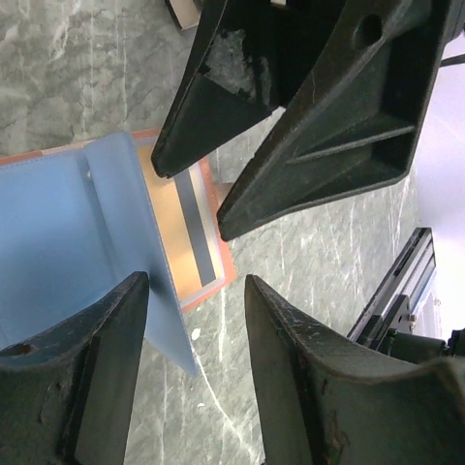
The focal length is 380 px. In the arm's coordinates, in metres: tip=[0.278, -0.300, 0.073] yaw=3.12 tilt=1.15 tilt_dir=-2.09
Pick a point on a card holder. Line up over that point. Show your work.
Card holder: pixel (46, 232)
Where the gripper would land: (112, 276)
Error right in the image ≈ -0.038 m
Error up in the image ≈ 0.020 m
Image right, in the arm's axes = (cos(yaw), sin(yaw)) = (cos(3.12), sin(3.12)) = (-1.000, 0.022)
Image up, in the arm's axes = (-sin(yaw), cos(yaw)) = (-0.022, -1.000)
Move = error right × image right + error up × image up = -0.038 × (-1.000, 0.022) + 0.020 × (-0.022, -1.000) = (0.038, -0.021) m
Goal = tip + move = (0.278, -0.300) + (0.038, -0.021) = (0.316, -0.321) m
Distance to move = √(0.038² + (-0.021)²) = 0.043 m
Lined up before the move (within 0.02 m)? 0.043 ≥ 0.02, so no
